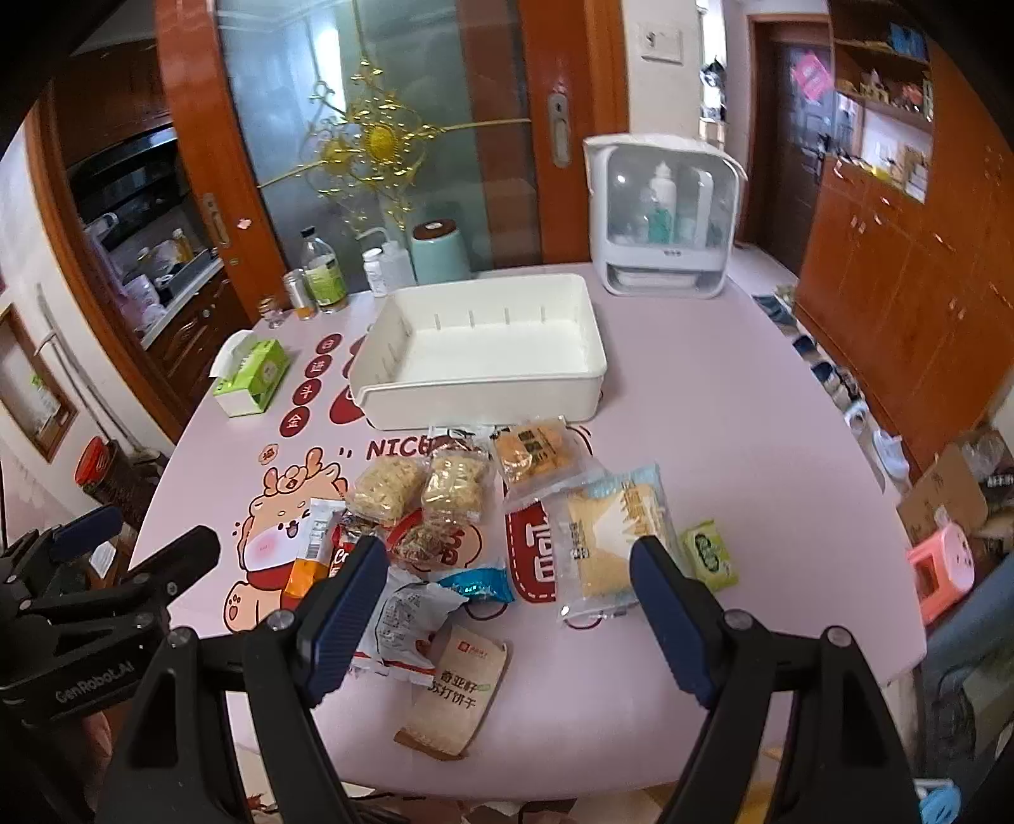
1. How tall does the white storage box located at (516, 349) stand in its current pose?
8.5 centimeters
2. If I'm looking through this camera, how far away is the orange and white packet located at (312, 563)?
36.4 centimeters
